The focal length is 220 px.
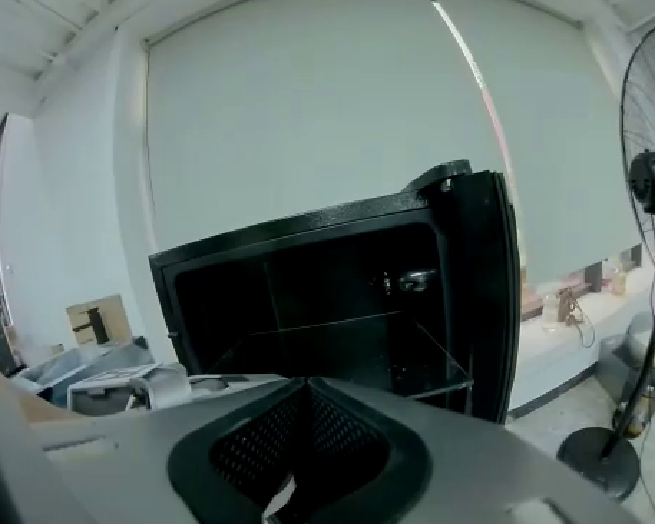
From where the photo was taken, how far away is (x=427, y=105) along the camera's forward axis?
755 mm

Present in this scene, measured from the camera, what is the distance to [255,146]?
2.664 ft

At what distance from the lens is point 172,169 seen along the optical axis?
84.4cm

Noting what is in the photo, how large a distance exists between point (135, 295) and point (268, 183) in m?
0.73

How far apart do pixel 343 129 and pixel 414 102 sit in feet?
1.07

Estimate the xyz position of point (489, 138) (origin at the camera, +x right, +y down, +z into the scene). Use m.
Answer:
(0.696, -0.539, 0.753)

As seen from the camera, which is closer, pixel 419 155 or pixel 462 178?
pixel 462 178

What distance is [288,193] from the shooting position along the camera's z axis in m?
0.82

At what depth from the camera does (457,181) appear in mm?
166

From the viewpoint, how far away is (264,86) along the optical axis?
784 millimetres

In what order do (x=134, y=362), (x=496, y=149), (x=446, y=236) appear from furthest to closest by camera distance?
(x=496, y=149) → (x=134, y=362) → (x=446, y=236)

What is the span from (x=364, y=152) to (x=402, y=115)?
230 mm

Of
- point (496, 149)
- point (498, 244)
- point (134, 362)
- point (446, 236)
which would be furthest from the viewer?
point (496, 149)

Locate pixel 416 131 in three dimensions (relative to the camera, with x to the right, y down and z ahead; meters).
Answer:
(0.355, -0.523, 0.770)

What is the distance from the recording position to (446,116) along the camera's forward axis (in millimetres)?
755

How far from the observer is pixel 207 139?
82.2 centimetres

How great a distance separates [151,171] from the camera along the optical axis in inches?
33.54

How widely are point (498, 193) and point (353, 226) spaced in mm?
129

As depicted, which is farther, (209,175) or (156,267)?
(209,175)

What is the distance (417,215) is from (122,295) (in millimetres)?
1097

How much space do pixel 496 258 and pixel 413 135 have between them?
82.1 centimetres

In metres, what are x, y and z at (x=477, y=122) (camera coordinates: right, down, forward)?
(0.646, -0.604, 0.749)

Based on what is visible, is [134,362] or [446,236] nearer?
[446,236]
